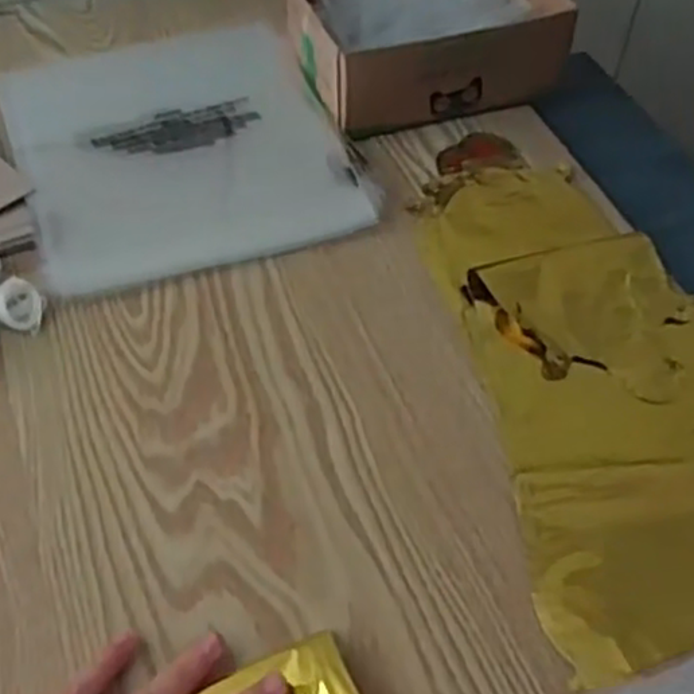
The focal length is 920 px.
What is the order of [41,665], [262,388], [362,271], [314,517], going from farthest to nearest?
[362,271], [262,388], [314,517], [41,665]

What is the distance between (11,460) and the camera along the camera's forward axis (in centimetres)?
48.5

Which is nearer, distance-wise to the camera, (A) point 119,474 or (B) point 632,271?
(A) point 119,474

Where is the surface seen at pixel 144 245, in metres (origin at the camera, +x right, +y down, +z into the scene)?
(-0.128, -0.065, 0.587)

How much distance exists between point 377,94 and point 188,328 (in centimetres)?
22.0

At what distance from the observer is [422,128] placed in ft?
2.202

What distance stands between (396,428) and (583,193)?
0.237m

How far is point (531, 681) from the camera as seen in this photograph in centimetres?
41.6

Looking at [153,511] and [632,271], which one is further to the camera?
[632,271]

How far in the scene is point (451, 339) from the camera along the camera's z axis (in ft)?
1.773

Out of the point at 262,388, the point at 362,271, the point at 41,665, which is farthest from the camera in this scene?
the point at 362,271

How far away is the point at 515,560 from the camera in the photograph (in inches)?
17.83

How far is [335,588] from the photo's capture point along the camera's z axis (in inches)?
17.42

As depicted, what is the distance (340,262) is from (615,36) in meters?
0.633

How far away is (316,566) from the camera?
0.449 metres

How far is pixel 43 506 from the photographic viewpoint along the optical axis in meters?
0.468

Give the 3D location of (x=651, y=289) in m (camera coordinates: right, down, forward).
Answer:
(0.187, -0.035, 0.562)

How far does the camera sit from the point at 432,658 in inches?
16.63

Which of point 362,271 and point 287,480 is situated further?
point 362,271

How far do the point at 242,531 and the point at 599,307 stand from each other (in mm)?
252

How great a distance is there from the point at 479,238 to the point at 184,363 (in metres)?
0.210

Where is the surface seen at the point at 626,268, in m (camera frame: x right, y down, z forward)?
(0.173, -0.049, 0.566)

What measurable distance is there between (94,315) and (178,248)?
0.238 feet
